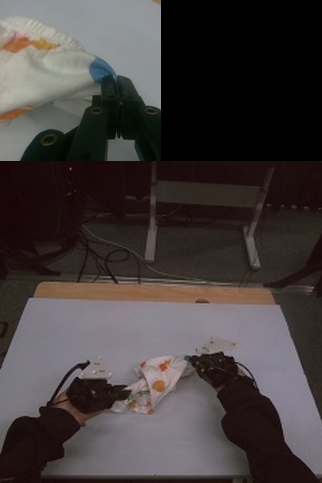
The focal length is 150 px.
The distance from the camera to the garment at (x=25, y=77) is 4.1 inches.
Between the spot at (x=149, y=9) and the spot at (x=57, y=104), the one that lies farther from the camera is the spot at (x=149, y=9).
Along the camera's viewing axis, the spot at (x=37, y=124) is 6.1 inches out.
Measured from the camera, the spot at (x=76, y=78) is 4.0 inches away.
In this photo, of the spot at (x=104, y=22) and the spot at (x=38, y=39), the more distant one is the spot at (x=104, y=22).
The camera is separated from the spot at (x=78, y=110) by 5.9 inches.
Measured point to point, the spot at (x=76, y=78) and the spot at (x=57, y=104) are 2.5 inches apart.
